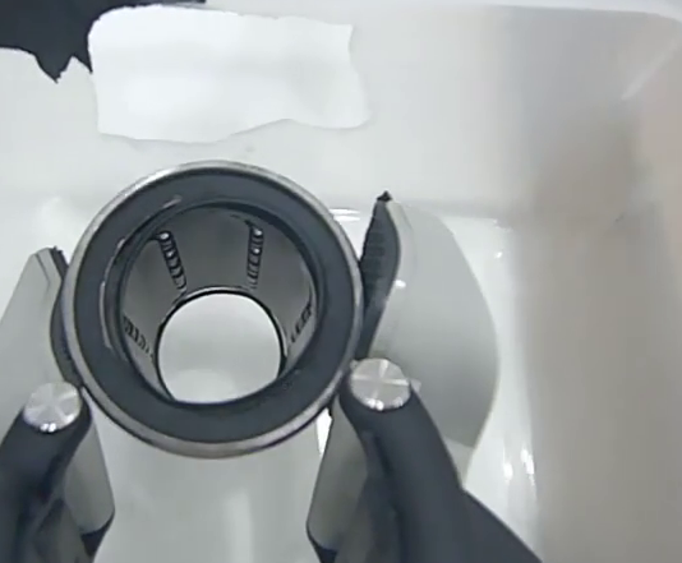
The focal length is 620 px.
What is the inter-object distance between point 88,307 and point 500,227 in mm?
161

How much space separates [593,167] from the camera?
0.595 feet

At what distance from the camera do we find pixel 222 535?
0.602 ft

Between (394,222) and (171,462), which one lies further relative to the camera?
(171,462)

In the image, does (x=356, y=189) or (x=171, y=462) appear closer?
(x=171, y=462)

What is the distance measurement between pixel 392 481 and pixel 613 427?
0.108m

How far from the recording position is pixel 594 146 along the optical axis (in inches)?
7.00

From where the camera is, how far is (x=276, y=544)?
0.185 meters

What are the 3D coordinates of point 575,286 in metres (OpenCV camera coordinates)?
(0.067, 0.002, 0.192)

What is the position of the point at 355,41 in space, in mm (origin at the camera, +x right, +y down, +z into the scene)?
(3, -57, 146)

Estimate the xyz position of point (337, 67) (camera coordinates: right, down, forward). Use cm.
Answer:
(-0.2, -5.4, 15.5)

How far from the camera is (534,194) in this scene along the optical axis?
0.695 ft

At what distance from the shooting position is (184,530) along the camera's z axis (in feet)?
0.599

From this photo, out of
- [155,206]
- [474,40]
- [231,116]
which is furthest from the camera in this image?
[231,116]

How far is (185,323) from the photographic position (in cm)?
20.2

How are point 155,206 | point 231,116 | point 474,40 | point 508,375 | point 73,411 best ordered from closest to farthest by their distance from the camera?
1. point 73,411
2. point 155,206
3. point 474,40
4. point 231,116
5. point 508,375

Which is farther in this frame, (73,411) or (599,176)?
(599,176)

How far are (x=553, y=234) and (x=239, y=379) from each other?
11.2 cm

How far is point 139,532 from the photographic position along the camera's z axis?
18.1 centimetres

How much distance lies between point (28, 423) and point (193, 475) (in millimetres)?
114

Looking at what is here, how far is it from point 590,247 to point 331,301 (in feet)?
0.351

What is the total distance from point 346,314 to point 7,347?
57 mm

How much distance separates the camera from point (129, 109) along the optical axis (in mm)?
167
